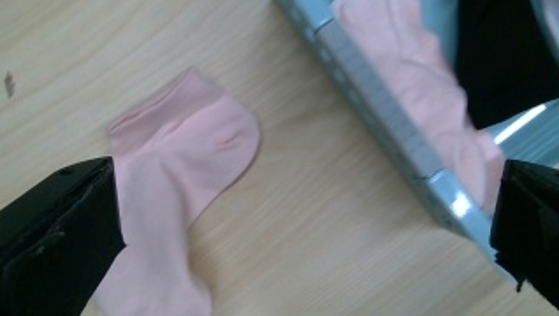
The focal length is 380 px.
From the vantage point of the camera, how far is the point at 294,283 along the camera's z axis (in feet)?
0.80

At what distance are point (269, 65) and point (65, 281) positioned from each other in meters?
0.20

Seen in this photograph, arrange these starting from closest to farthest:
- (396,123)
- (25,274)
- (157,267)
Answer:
1. (25,274)
2. (396,123)
3. (157,267)

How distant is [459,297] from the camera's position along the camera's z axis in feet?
0.81

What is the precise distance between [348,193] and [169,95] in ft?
0.43

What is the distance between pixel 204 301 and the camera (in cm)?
24.1

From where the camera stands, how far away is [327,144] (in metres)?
0.25

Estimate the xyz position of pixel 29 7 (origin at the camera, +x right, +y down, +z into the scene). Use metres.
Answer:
(-0.163, -0.098, 0.240)

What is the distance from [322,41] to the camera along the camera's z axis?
0.17 metres

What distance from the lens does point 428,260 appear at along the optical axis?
24.8 centimetres

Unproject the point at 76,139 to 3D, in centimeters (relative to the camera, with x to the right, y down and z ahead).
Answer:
(-13.0, -1.2, 24.0)

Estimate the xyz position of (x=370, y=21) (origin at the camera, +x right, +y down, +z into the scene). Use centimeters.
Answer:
(5.5, -8.3, 23.2)

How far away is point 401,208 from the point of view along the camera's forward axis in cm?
24.8

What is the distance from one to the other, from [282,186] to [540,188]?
176 millimetres

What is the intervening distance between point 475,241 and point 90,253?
0.15m

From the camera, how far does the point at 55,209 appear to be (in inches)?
2.66

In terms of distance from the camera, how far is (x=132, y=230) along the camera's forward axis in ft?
0.79

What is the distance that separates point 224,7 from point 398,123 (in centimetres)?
14.6

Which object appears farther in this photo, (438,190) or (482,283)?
(482,283)

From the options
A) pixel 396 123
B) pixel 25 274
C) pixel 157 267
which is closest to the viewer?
pixel 25 274

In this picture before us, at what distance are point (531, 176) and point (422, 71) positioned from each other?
157mm

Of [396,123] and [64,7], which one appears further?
[64,7]

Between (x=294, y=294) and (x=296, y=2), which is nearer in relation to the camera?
(x=296, y=2)
